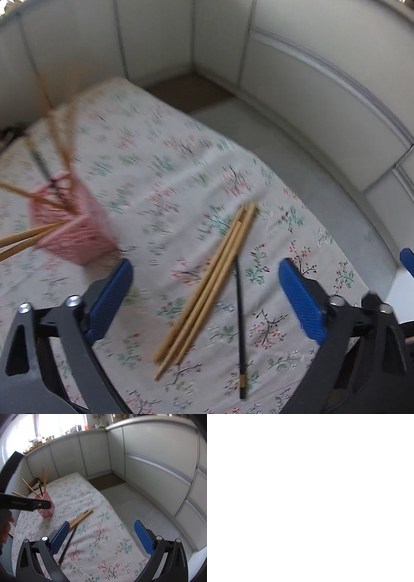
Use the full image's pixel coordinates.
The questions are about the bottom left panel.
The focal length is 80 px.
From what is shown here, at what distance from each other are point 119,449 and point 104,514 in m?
0.843

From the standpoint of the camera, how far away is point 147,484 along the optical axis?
634 mm

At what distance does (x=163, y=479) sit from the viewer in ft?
1.446

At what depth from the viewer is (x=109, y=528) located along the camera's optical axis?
0.237m

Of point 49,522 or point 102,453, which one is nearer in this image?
point 49,522

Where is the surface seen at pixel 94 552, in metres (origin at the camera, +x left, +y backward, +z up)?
(0.020, -0.184, -0.144)

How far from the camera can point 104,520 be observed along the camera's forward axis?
26.5 centimetres

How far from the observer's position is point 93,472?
1.165 m

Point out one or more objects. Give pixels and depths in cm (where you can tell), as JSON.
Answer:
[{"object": "pink mesh basket", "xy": [47, 513]}, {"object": "floral tablecloth", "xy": [103, 543], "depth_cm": 20.1}, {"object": "cluttered counter", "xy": [51, 438]}]

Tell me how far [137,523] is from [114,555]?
0.134m

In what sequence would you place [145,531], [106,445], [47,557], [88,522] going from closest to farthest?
[47,557] → [145,531] → [88,522] → [106,445]

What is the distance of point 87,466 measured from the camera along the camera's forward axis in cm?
107.3

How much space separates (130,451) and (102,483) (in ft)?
1.873

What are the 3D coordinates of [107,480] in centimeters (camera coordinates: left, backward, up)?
(-8.0, -113.6, 27.9)

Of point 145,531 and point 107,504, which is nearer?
point 145,531

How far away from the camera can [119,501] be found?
0.783 metres

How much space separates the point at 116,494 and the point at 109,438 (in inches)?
31.26

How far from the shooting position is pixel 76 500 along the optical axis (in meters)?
0.378
